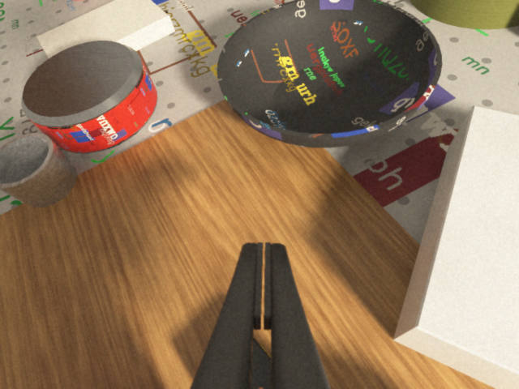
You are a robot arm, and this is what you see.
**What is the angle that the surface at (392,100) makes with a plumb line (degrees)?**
Roughly 54°

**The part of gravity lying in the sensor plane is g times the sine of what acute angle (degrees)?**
Roughly 32°

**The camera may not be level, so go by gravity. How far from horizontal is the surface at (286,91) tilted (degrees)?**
Roughly 0°

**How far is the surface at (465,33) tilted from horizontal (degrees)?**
Roughly 0°

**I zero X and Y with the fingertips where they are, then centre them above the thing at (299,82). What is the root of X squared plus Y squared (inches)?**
Roughly 5 inches

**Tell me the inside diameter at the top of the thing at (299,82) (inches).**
Roughly 5 inches

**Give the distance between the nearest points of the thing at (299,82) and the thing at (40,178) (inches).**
Roughly 4 inches

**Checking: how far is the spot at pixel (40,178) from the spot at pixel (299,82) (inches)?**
Roughly 7 inches

